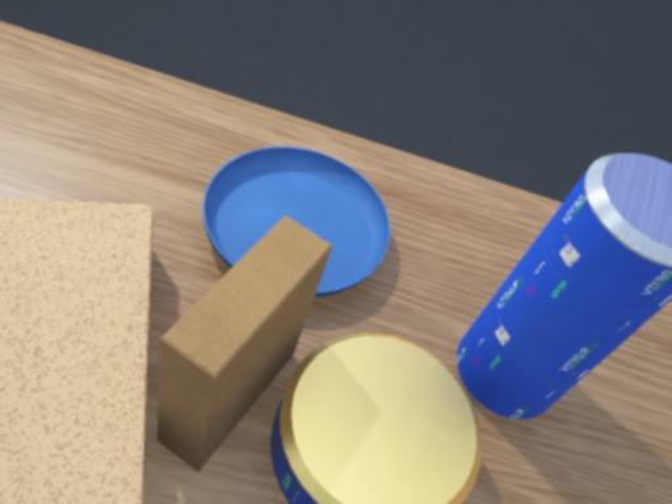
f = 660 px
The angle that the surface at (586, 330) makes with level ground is 90°.
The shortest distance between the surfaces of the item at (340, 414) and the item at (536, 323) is 0.7 in.
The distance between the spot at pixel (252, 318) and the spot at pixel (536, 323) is 4.6 in.
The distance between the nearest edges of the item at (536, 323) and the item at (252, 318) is 3.2 in.
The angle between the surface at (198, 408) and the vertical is 0°.
